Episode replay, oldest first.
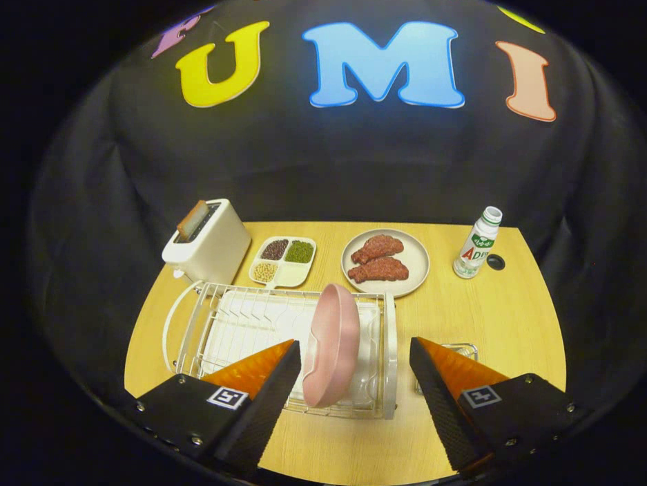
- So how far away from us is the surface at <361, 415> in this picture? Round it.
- Its depth is about 10 in.
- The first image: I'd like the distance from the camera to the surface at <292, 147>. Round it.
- Depth: 21 in.
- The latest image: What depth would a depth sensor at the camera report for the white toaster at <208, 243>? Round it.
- About 18 in.
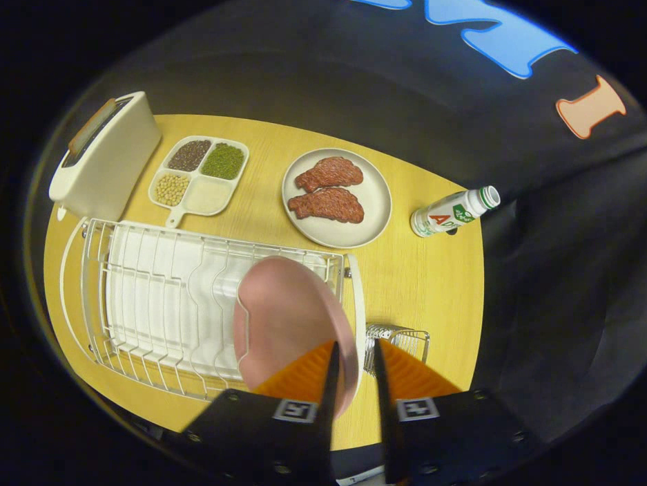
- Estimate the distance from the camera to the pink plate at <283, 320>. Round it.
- 9 in or so.
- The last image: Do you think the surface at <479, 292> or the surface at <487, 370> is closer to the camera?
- The surface at <479, 292>, it seems.
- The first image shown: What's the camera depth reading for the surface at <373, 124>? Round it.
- Its depth is about 18 in.
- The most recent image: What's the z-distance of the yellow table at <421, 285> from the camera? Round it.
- Maybe 16 in.
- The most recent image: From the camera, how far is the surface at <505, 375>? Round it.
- Its depth is about 21 in.
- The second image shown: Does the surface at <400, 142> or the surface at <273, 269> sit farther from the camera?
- the surface at <400, 142>
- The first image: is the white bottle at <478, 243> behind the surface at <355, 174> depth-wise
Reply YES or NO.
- NO.
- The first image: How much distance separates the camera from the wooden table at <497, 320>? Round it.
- That's 13 in.
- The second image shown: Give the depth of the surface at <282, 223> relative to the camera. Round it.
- That's 14 in.
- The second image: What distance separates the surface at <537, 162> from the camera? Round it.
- Depth: 14 in.
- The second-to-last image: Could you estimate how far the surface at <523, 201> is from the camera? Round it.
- Maybe 19 in.
